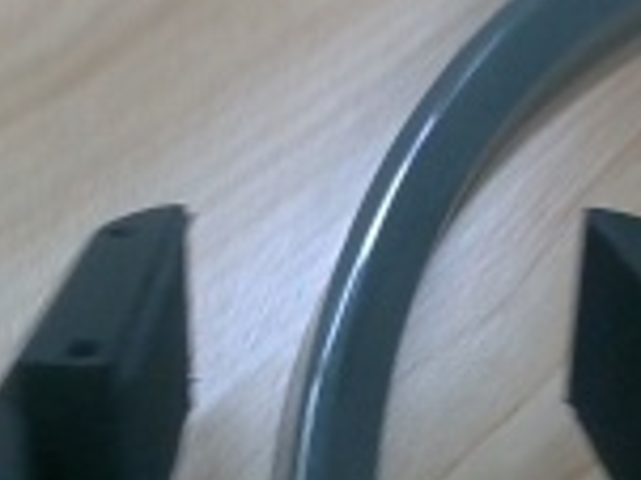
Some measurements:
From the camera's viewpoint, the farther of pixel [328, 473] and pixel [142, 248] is pixel [328, 473].
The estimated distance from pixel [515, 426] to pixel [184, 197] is 65 mm.
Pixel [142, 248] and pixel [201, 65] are 77 mm apart.
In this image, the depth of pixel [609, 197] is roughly 160 mm.
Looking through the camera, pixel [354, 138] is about 162 mm away.
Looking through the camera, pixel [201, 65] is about 165 mm away.
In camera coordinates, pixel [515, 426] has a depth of 143 mm.
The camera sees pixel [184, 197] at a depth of 154 mm.
